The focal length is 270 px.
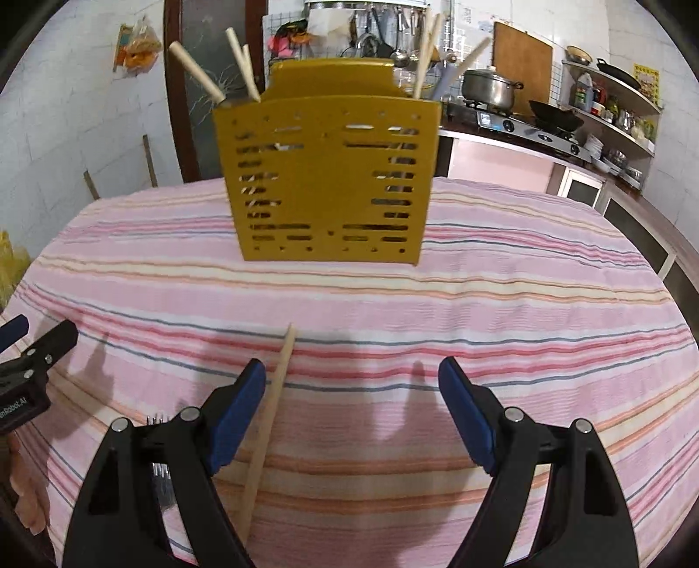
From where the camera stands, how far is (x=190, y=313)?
0.17m

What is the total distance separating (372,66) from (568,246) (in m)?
0.29

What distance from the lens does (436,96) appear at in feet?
0.44

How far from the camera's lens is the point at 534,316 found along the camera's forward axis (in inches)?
6.68

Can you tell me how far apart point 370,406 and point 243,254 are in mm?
164

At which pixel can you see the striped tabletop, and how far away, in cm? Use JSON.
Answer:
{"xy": [480, 306], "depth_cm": 17.9}

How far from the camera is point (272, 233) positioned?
8.06 inches

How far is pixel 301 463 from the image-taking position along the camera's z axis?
10.6 centimetres

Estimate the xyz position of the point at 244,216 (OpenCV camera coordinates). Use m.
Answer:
(-0.083, -0.055, 0.194)

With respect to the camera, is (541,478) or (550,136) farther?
(550,136)

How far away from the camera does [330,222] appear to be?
198 mm

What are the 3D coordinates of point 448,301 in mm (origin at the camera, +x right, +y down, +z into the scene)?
(70, 10, 183)

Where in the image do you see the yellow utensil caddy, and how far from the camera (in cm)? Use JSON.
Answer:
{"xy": [327, 175], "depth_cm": 17.2}

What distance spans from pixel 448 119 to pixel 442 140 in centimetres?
28.5

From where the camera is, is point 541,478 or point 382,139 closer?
point 541,478

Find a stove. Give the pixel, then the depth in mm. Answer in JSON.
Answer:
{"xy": [524, 127], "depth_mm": 789}

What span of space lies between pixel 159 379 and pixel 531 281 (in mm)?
294

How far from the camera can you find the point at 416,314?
6.88 inches

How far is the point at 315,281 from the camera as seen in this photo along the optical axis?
0.655ft

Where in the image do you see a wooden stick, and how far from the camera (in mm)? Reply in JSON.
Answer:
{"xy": [268, 420], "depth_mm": 122}

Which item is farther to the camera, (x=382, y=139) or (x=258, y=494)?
(x=382, y=139)
